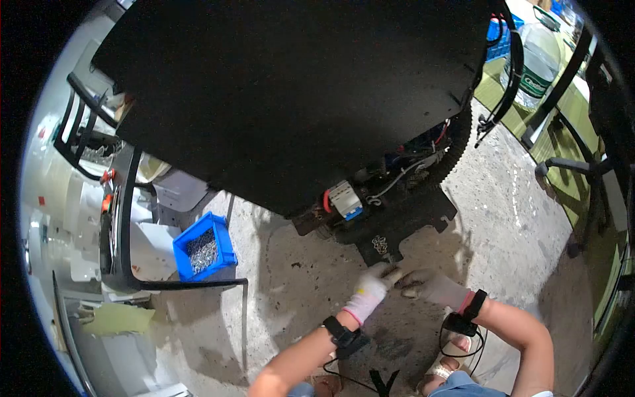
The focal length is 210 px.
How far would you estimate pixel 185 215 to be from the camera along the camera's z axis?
2.434ft

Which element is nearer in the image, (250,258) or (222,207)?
(250,258)

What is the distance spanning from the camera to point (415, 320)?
47.6cm

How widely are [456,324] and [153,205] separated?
116.4 cm

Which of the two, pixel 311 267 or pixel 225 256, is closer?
pixel 311 267

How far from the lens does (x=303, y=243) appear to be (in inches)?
23.68

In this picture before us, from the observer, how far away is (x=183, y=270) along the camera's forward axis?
25.08 inches

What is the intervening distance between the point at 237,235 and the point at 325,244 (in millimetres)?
341

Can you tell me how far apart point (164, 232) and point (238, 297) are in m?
0.471

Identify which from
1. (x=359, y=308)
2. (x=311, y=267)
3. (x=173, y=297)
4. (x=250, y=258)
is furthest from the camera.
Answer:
(x=173, y=297)

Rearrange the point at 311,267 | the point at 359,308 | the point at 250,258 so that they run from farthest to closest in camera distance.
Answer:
the point at 250,258 → the point at 311,267 → the point at 359,308

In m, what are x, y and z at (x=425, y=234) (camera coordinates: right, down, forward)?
(0.253, 0.069, 0.512)

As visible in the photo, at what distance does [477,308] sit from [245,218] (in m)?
0.726

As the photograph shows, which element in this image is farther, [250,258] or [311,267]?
[250,258]

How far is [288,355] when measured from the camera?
0.821 ft

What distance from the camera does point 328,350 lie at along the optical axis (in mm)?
281

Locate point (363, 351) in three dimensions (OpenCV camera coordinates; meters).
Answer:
(0.090, 0.414, 0.487)

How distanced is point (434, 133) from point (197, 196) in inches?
34.52

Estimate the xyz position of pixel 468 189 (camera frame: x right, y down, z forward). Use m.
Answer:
(0.414, -0.060, 0.519)

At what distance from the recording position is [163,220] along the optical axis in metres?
0.708

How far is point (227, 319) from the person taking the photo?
61.9 centimetres

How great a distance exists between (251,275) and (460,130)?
2.400 feet

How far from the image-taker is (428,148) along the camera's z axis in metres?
0.381
